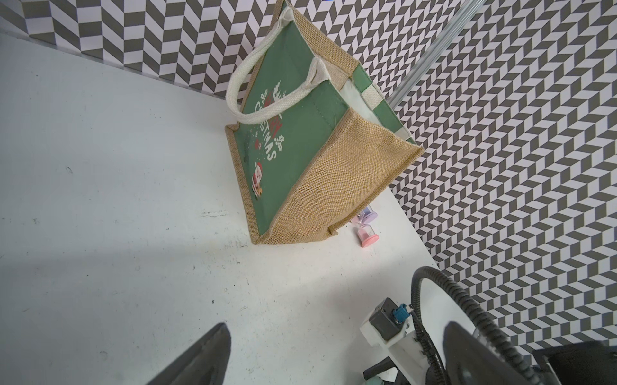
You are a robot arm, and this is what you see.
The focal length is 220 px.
**Question:** Say the depth of the surface at (519,55). Answer in cm. Digits only.
**Answer:** 55.5

**Question:** Measure the surface at (237,218) to the surface at (519,55), straight line. Answer in cm. Digits only.
**Answer:** 77.8

**Question:** Please report the distance between the lens and the surface at (409,349). Answer in cm. Digits only.
**Answer:** 23.8

**Question:** Estimate the camera's range to the surface at (485,35). Answer in cm. Digits only.
**Answer:** 60.4

**Question:** Please report the distance between the lens and the surface at (237,218). Answer in cm. Digits only.
**Answer:** 33.7

**Question:** Can you tell how far the surface at (154,151) is from the camera, in cm? Digits only.
**Answer:** 31.7

